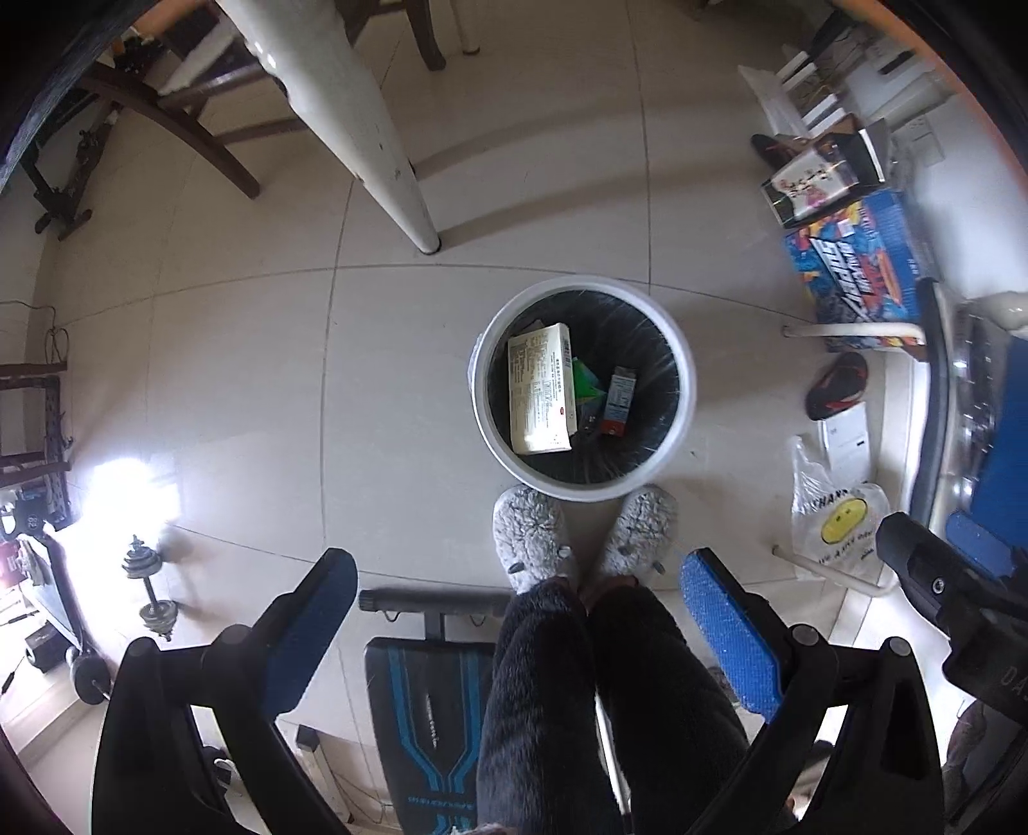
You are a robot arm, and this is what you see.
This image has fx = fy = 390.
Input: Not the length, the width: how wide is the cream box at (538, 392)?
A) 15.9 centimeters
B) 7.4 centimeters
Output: B
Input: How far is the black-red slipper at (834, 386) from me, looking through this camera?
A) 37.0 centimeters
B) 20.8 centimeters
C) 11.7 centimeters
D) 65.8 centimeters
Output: D
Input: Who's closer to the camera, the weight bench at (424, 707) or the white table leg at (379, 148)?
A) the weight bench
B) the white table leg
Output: B
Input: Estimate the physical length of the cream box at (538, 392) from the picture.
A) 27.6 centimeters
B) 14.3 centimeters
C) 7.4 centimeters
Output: B
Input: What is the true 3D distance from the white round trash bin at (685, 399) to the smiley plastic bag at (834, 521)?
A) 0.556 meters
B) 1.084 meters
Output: A
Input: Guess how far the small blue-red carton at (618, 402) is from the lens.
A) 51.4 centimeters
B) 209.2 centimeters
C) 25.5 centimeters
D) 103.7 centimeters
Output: A
